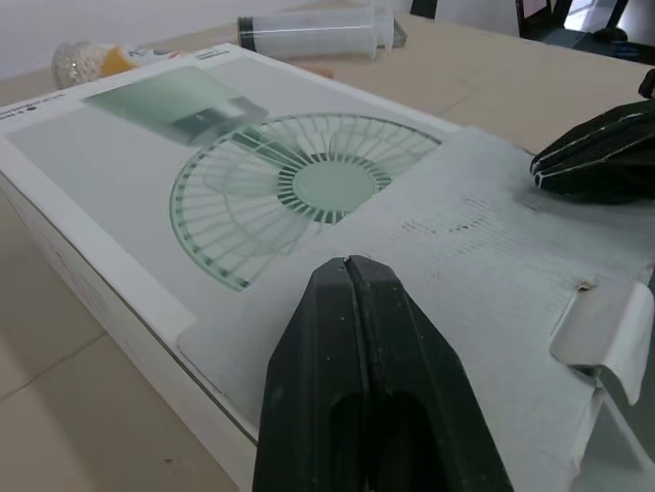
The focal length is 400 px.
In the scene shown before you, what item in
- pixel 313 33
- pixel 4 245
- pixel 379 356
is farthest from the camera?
pixel 313 33

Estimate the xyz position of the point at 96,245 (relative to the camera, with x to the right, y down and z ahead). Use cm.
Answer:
(-6.9, 0.1, 11.8)

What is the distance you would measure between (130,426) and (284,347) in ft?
0.403

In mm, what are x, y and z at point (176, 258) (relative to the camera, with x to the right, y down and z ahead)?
(-43, 4, 114)

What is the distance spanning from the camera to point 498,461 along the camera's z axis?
0.055 m

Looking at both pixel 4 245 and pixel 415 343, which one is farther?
pixel 4 245

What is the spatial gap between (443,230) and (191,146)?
10.2 centimetres

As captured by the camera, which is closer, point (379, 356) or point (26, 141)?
point (379, 356)

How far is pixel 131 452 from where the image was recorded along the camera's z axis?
15.0 centimetres

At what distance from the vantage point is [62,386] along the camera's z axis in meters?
0.168

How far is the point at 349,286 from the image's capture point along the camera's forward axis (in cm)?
8.5

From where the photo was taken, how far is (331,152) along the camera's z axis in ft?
0.522

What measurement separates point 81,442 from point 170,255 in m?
0.096

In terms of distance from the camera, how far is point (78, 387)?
168 mm

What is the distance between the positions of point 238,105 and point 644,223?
0.167m

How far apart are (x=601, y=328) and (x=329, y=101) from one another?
146mm

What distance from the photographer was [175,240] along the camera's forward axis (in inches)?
4.71

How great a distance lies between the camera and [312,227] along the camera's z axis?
126mm

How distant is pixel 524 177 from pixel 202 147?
0.122m

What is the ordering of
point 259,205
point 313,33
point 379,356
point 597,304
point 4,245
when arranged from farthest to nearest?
point 313,33
point 4,245
point 259,205
point 597,304
point 379,356

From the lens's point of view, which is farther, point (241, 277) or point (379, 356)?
point (241, 277)

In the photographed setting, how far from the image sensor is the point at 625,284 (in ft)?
0.354

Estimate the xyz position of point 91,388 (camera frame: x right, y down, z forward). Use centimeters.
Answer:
(-10.1, 6.2, 16.8)
